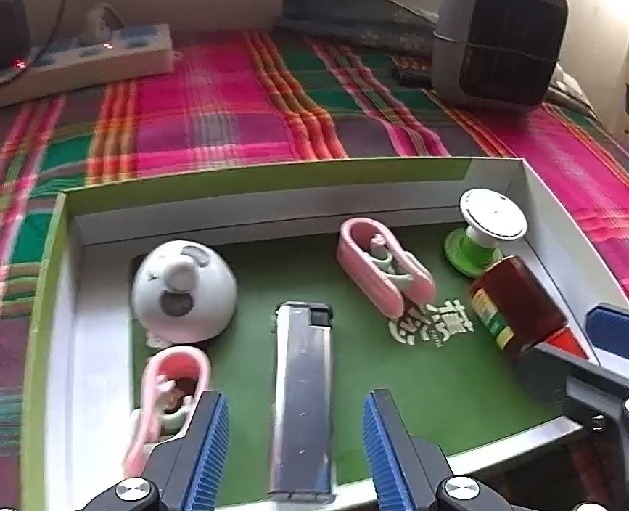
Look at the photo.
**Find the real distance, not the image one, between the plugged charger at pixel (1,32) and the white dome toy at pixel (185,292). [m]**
approx. 0.321 meters

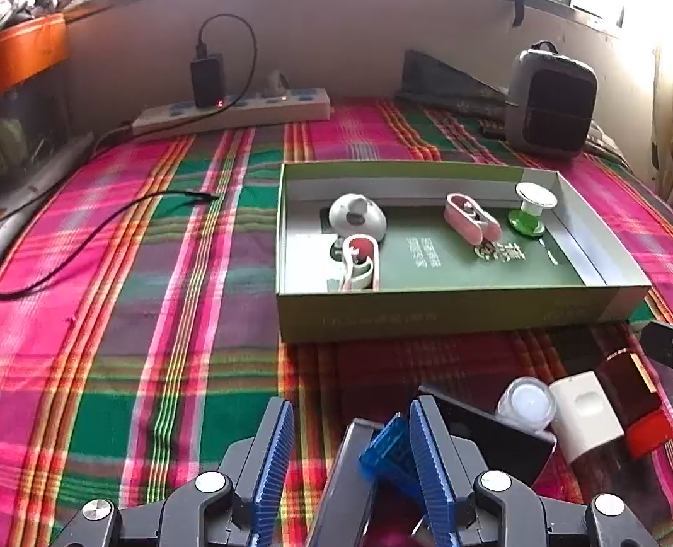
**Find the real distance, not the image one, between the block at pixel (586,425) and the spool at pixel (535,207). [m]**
approx. 0.178 meters

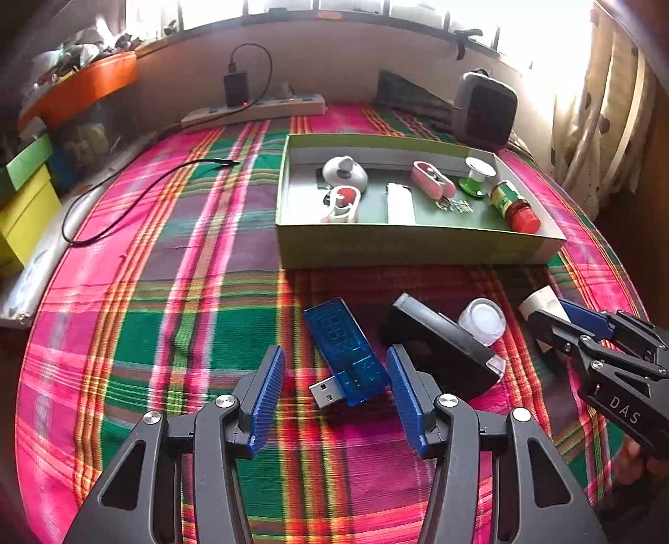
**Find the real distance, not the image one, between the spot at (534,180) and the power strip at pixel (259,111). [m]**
approx. 0.477 meters

